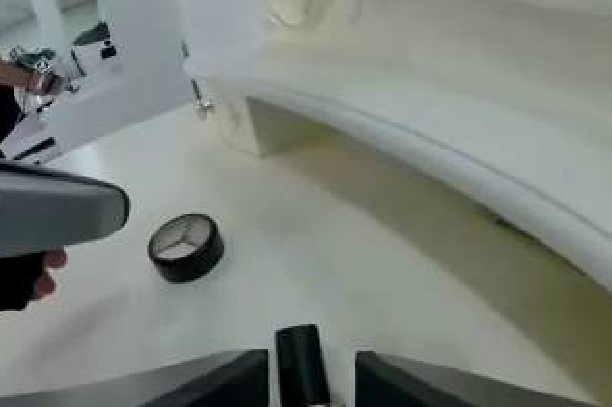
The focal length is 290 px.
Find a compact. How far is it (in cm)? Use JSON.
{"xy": [184, 245], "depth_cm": 17.9}
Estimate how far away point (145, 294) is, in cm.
17.1
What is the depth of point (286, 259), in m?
0.18
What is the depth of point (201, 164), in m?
0.29
